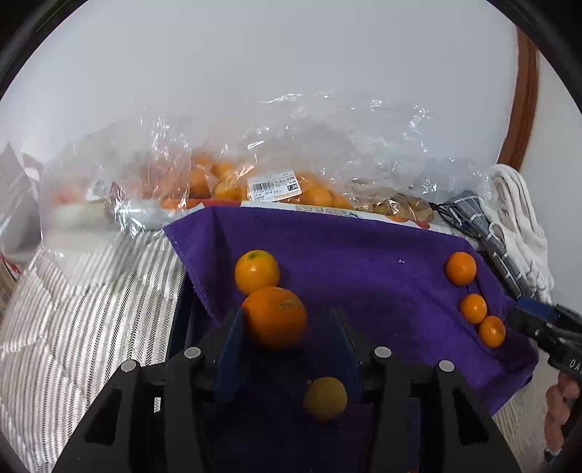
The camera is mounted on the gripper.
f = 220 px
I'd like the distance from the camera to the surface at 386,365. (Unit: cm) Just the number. 6.6
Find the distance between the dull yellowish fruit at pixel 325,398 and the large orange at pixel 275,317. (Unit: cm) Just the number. 5.3
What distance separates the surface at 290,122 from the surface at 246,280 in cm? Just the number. 22.0
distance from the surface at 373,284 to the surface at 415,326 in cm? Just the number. 5.5
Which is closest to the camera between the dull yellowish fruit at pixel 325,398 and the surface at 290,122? dull yellowish fruit at pixel 325,398
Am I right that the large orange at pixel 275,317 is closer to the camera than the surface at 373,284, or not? yes
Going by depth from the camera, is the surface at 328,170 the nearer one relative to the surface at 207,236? no
